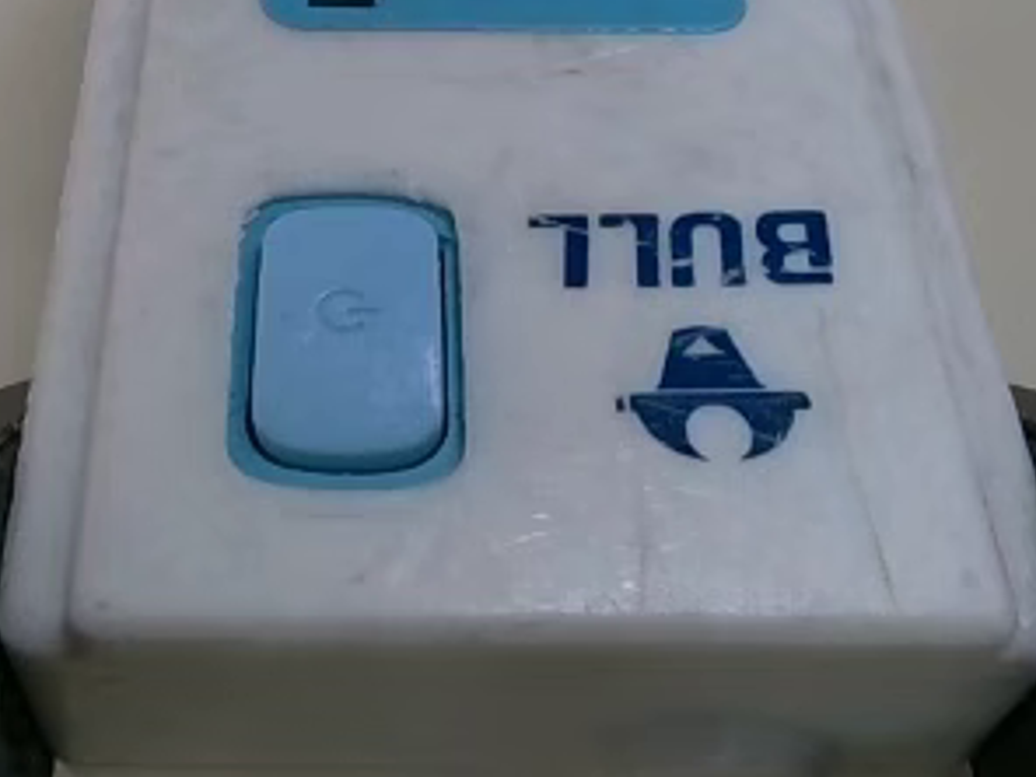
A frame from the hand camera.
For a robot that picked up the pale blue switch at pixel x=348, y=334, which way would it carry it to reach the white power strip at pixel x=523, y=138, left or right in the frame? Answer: right
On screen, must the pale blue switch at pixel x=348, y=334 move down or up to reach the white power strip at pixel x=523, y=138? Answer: up
